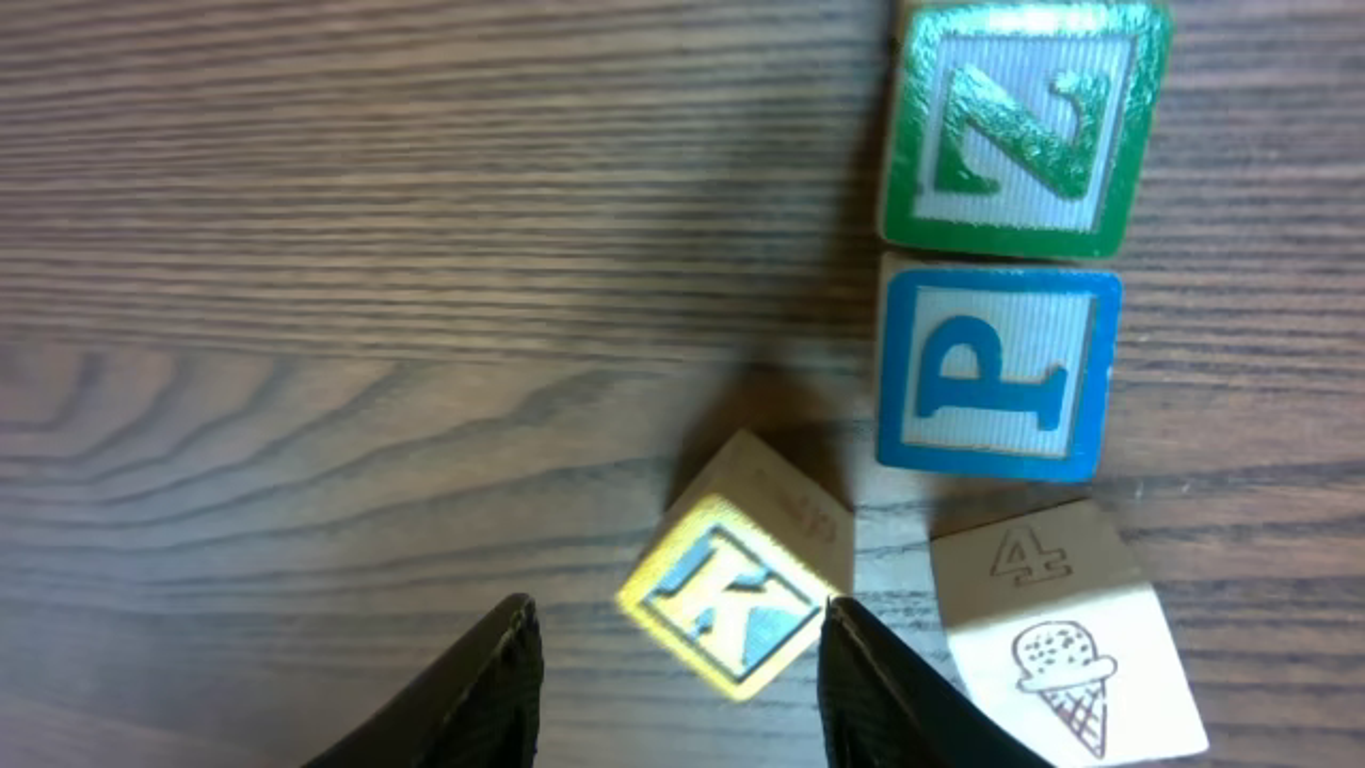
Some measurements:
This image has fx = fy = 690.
What would you say the width of the blue-faced wooden letter cube at [997, 333] is in mm? Tell me briefly.

It's about 30 mm across.

How far back from the lens is the whitish block at [1054, 621] in mm? Tell me briefly.

It's about 103 mm away.

Find the depth of the green-faced cube at [1031, 75]. Answer in mm. Tell me briefly.

The green-faced cube at [1031, 75] sits about 85 mm away.

